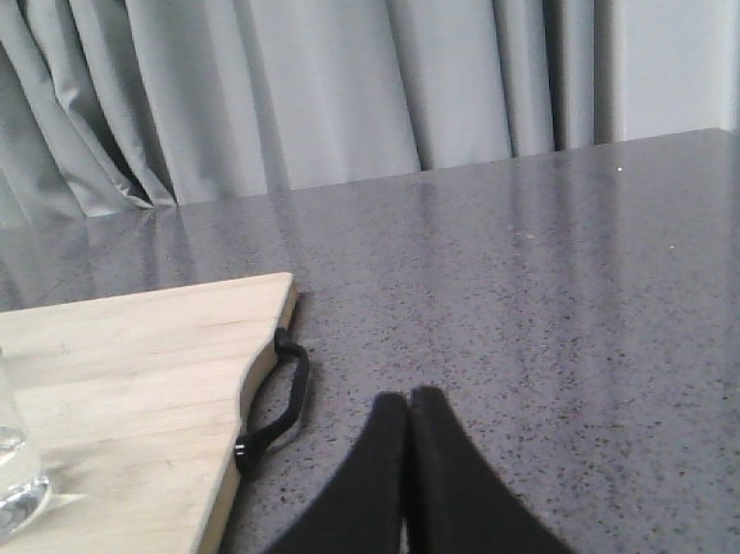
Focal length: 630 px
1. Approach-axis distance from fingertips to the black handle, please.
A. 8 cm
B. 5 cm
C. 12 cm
C. 12 cm
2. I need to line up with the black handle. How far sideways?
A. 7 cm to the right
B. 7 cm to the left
B. 7 cm to the left
